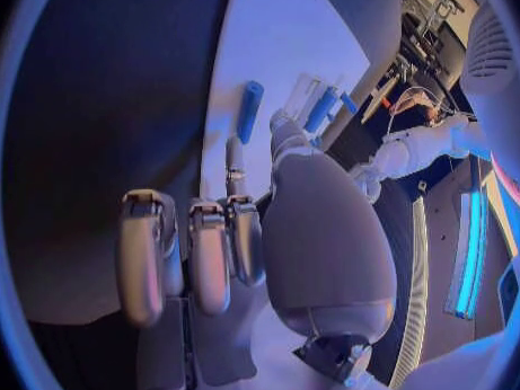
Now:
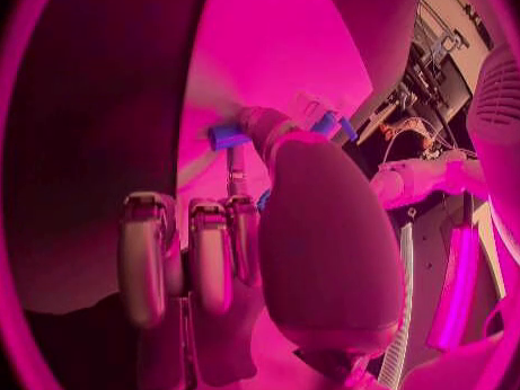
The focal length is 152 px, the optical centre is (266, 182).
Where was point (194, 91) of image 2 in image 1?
[222, 83]
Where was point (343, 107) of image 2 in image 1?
[343, 83]
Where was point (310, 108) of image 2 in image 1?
[312, 87]
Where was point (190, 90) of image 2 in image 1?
[218, 82]
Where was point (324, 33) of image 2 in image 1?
[321, 22]
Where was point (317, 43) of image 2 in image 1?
[316, 32]
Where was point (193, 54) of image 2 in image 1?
[222, 53]
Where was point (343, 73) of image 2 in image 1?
[340, 54]
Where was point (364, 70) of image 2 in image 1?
[360, 48]
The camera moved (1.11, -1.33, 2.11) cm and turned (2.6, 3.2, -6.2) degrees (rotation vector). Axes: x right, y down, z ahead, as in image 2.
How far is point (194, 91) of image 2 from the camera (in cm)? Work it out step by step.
In image 1: (222, 83)
Lens distortion: too large to triangulate
Estimated depth ≈ 7.7 cm
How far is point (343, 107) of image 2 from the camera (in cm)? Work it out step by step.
In image 1: (343, 83)
Lens distortion: too large to triangulate
Estimated depth ≈ 24.8 cm
